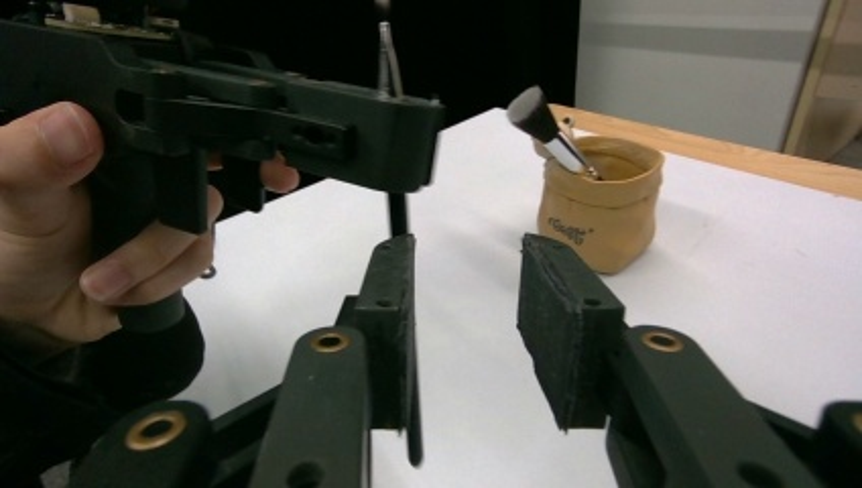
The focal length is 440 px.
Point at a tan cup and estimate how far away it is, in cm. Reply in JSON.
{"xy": [596, 212], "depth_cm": 29.4}
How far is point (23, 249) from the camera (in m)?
0.146
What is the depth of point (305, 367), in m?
0.064
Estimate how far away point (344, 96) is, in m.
0.113
